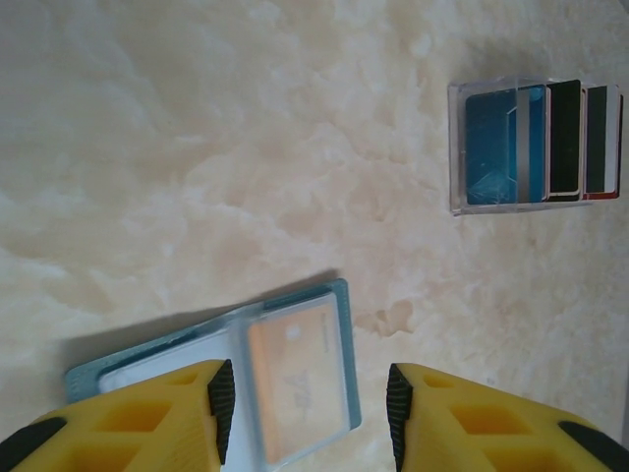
Guess how far the point at [430, 363] is from the lens. [mm] Answer: 318 mm
Camera-wise, the point at [576, 337] or the point at [532, 254], which is closer? Answer: the point at [532, 254]
I want to know how far the point at [246, 347] is from the camera. [mm] Answer: 216 mm
When you look at this picture and think about how far things are from the camera, which would you say is nearer, the point at [299, 394] or the point at [402, 224]? Answer: the point at [299, 394]
